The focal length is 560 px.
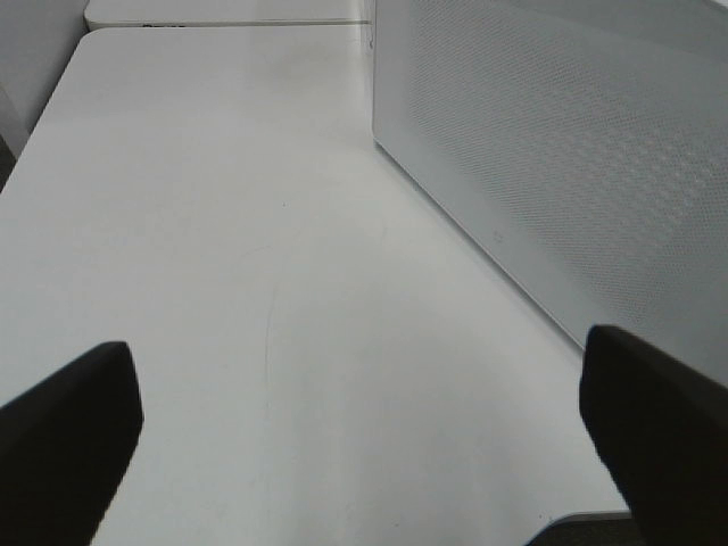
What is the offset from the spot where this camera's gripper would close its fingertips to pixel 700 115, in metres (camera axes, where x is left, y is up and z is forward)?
(-0.153, 0.092, 0.135)

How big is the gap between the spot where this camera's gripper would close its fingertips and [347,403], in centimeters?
27.1

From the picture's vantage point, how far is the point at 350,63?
64.9 centimetres

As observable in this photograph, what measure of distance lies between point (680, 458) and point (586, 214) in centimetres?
27.3

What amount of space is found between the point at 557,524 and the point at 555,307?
146 millimetres

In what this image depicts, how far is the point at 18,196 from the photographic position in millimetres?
513

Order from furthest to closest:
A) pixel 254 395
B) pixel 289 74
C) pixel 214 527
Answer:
1. pixel 289 74
2. pixel 254 395
3. pixel 214 527

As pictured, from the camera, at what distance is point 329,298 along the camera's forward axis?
43.6 cm

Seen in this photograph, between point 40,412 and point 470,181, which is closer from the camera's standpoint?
point 40,412

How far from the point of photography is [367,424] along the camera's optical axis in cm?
37.1

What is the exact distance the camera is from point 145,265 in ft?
1.508

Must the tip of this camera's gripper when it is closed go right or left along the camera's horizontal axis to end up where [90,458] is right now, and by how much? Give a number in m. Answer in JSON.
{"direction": "left", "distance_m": 0.048}

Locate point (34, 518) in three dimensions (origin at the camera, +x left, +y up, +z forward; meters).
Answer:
(0.049, -0.041, 0.085)

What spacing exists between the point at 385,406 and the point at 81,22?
0.637 m

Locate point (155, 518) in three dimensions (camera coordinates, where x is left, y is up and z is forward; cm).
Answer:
(12.2, -16.0, 33.5)

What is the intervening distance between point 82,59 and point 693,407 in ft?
2.386

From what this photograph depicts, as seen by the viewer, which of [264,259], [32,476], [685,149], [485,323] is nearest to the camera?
[32,476]

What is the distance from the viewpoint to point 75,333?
0.418 metres

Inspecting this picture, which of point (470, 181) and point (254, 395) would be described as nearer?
point (254, 395)

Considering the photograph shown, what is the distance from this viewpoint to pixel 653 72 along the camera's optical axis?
268 millimetres

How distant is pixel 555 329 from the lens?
41.8 cm

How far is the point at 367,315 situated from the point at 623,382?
0.325 metres

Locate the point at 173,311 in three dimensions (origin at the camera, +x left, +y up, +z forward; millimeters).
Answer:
(144, -48, 430)

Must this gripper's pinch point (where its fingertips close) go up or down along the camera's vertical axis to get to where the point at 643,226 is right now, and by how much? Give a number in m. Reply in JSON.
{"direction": "up", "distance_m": 0.043}

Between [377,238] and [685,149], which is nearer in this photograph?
[685,149]

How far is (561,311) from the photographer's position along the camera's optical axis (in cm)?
40.9

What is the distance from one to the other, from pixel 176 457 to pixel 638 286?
30.1cm
